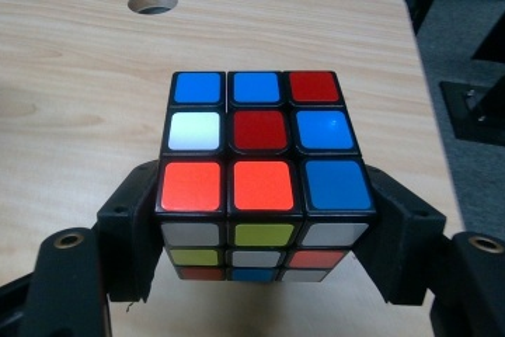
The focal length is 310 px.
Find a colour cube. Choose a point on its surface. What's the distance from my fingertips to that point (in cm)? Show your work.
Where the fingertips would meet: pixel (247, 191), depth ≈ 11.2 cm
Colour cube: pixel (264, 209), depth ≈ 7.1 cm
Ahead = object depth − fingertip depth = 7.1 − 11.2 = -4.1 cm
Right of the fingertips ≈ 0.1 cm
Down from the fingertips ≈ 0.1 cm
Distance = √(ahead² + right² + down²) = √((-4.1)² + 0.1² + 0.1²) = 4.1 cm
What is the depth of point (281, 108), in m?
0.090
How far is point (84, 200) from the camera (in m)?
0.171
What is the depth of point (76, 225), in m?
0.162
